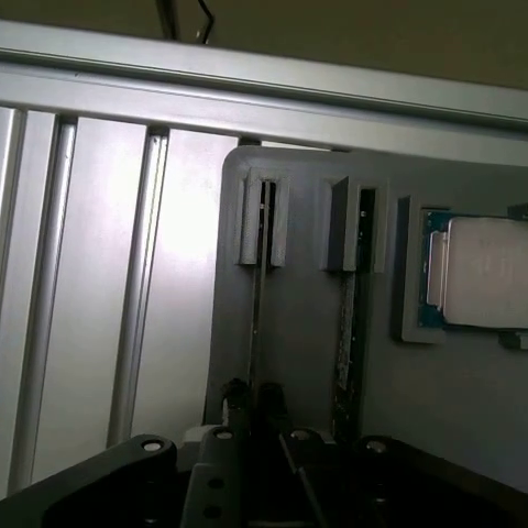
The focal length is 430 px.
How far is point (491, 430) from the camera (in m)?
0.183
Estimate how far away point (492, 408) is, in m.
0.183
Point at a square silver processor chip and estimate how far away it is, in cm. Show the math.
Pixel: (491, 264)
Edge pixels: (486, 326), (493, 218)
Apparent size = √((493 − 486)² + (326 − 218)²) = 108 px
Real size ≈ 4.4 cm
Distance from the camera = focal length × real size ÷ apparent size = 430 × 4.4 ÷ 108 = 17.5 cm
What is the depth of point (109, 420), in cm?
18.8
